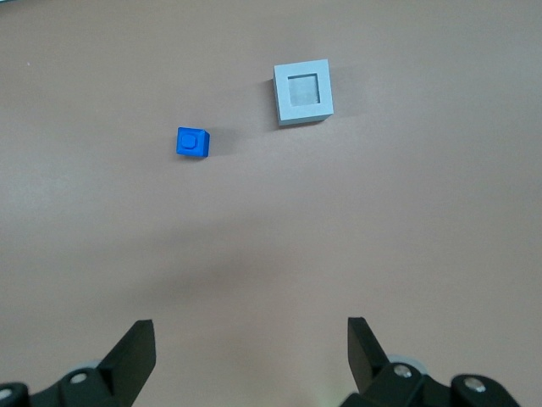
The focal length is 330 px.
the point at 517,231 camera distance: 66cm
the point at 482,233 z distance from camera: 66cm
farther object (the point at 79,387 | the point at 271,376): The point at 271,376
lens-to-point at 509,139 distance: 64cm
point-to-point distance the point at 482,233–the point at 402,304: 22cm
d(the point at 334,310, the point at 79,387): 62cm
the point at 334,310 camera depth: 66cm
